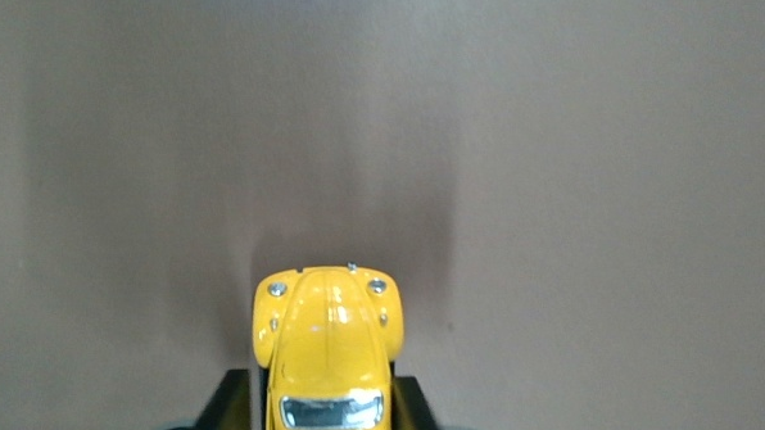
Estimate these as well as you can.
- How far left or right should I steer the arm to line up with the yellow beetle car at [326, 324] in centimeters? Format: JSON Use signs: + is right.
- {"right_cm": 0.2}
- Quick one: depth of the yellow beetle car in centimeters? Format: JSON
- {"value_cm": 13.7}
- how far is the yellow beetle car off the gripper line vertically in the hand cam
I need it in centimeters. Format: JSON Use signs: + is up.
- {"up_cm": 3.3}
